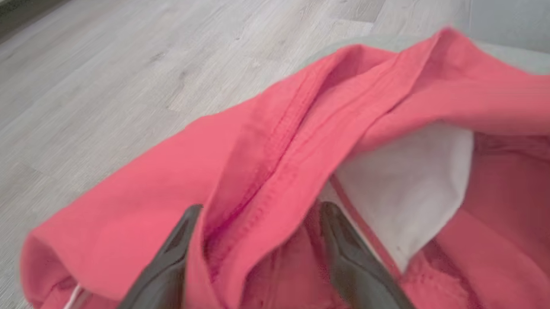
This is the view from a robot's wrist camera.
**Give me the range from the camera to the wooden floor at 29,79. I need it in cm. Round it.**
About 102 cm

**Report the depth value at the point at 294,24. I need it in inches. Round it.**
About 43 in

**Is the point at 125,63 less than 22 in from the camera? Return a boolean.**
False

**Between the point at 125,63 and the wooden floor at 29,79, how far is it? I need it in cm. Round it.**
About 37 cm

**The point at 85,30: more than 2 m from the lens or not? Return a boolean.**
False

